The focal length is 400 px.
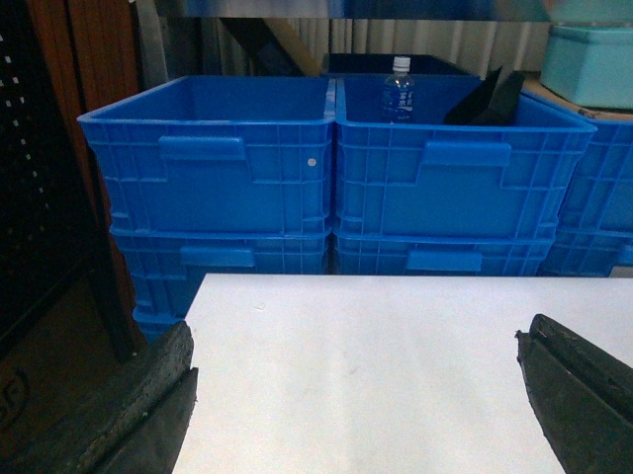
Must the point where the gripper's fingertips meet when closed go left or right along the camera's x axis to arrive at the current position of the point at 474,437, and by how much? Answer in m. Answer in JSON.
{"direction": "right", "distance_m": 0.123}

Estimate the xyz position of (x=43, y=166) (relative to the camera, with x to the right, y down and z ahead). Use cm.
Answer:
(-56.5, -16.2, 79.6)

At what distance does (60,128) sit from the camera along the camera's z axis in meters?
0.814

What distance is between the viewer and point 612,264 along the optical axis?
1.964 feet

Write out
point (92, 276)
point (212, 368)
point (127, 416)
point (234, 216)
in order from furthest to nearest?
point (92, 276)
point (234, 216)
point (212, 368)
point (127, 416)

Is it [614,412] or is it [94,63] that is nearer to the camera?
[614,412]

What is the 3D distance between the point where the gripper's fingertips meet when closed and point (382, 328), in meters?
0.388

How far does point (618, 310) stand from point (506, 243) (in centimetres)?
15.6

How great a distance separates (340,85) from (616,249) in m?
0.527

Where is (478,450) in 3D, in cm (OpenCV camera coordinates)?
(13.1, 17.5, 34.0)

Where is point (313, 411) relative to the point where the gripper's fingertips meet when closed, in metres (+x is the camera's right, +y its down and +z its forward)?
(-0.020, 0.132, 0.274)

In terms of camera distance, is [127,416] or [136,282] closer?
[127,416]

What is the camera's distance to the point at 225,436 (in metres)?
0.350

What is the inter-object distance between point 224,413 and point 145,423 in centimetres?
32.5

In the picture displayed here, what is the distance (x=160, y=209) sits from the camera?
53.5 cm

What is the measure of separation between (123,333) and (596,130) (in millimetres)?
1091

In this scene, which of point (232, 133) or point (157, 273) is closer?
point (232, 133)

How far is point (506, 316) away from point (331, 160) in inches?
11.67

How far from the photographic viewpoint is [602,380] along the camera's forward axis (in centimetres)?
7.6

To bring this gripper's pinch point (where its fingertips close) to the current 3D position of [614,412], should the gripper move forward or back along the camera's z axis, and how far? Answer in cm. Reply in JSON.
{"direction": "back", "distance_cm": 2.6}

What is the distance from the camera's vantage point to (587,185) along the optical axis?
1.804ft

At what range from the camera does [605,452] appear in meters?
0.077

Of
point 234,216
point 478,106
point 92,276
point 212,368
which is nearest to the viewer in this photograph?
point 212,368

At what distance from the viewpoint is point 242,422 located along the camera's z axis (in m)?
0.364

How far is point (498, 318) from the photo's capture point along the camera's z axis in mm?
491

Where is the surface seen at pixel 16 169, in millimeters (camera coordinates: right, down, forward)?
(-576, -146, 742)

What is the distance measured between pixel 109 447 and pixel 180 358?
2.4 cm
